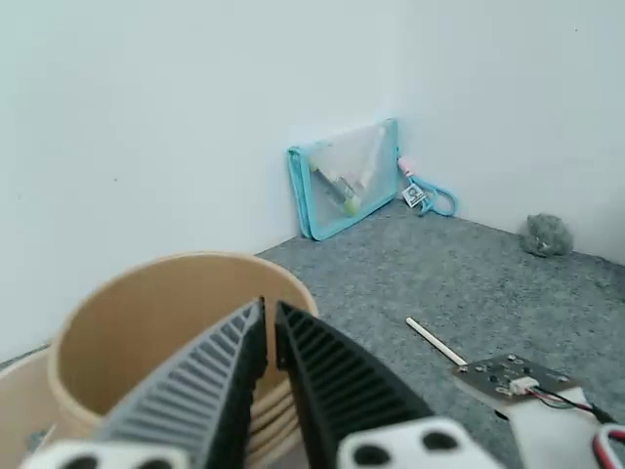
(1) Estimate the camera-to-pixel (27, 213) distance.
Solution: 36.7 cm
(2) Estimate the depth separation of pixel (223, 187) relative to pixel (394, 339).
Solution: 11.1 cm
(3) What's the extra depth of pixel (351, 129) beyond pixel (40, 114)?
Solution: 28.3 cm
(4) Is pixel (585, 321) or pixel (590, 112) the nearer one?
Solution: pixel (585, 321)
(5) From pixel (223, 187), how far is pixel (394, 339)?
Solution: 25.6 cm
